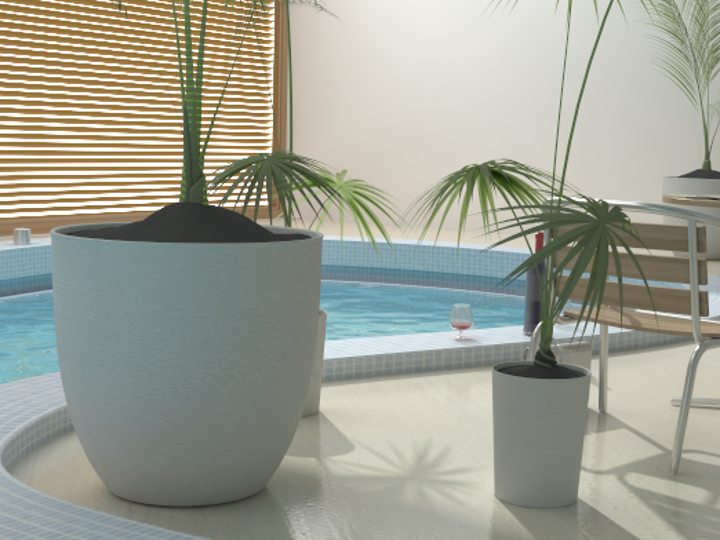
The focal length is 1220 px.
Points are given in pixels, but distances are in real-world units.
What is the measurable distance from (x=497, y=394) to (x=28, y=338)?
4.32 metres

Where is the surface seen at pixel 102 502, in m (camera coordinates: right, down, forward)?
(-0.62, 0.56, 2.94)

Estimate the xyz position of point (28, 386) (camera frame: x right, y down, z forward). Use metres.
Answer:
(-1.04, 0.37, 3.87)

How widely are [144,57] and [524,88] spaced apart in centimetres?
360

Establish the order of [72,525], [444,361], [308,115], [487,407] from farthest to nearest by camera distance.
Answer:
[308,115] → [444,361] → [487,407] → [72,525]

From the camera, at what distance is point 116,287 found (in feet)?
8.98

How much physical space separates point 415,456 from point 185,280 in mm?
1030

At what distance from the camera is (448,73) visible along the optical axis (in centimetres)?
1197

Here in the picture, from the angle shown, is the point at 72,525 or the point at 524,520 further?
the point at 524,520

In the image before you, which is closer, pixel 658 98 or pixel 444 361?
pixel 444 361

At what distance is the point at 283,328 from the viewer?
9.33 ft

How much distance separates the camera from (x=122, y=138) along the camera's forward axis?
11429mm

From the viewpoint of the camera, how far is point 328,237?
985 centimetres

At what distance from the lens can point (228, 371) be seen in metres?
2.77

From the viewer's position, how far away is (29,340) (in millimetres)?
6652

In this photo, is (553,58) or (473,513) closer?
(473,513)

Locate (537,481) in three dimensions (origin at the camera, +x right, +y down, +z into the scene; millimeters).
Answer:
(432, 515, 2958)

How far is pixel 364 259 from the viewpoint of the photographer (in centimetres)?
966

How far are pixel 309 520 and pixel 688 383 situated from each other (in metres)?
1.16

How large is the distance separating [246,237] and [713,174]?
7.40 m

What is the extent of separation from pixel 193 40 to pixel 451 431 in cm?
908

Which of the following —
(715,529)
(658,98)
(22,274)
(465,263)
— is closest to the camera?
(715,529)

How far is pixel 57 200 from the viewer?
1080 cm
